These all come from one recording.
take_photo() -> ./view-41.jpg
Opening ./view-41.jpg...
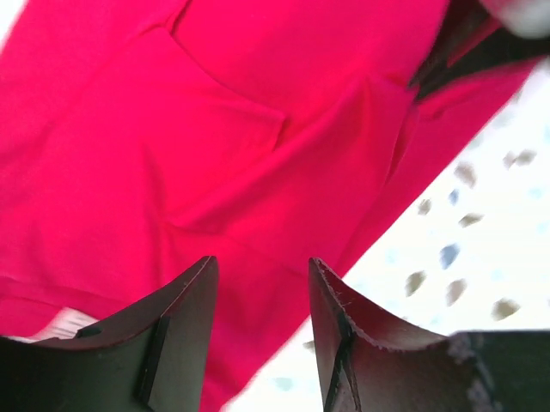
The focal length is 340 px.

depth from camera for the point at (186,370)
Roughly 9.6 cm.
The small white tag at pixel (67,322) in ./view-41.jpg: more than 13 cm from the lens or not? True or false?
True.
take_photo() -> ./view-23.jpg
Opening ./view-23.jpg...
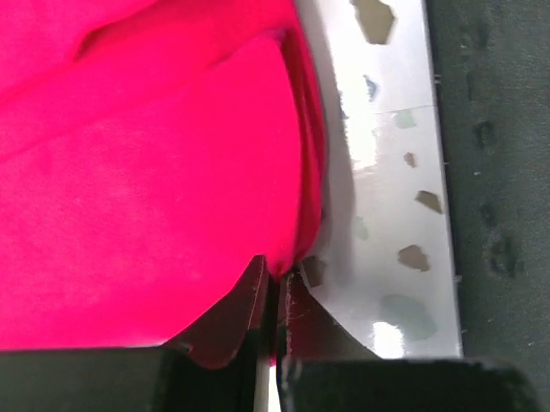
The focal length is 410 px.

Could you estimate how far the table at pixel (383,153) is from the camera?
Roughly 13.5 cm.
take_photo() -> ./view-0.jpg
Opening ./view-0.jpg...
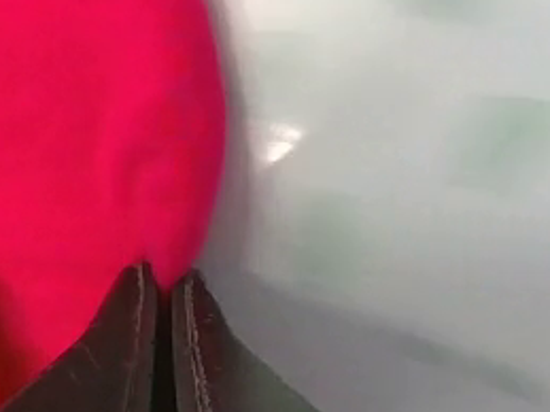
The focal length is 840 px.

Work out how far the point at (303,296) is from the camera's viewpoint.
Roughly 14.3 cm.
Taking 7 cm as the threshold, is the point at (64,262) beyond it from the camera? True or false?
True.
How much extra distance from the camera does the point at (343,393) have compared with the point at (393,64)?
Roughly 2.0 cm.
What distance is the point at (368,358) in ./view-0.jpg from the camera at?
Roughly 14.3 cm.
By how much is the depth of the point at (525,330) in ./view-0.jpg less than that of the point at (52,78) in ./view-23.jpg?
5.4 cm.
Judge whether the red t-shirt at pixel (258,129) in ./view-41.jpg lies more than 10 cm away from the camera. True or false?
True.
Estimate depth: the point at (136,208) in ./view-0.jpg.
Roughly 14.2 cm.
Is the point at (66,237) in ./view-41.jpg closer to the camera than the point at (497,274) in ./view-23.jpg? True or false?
False.
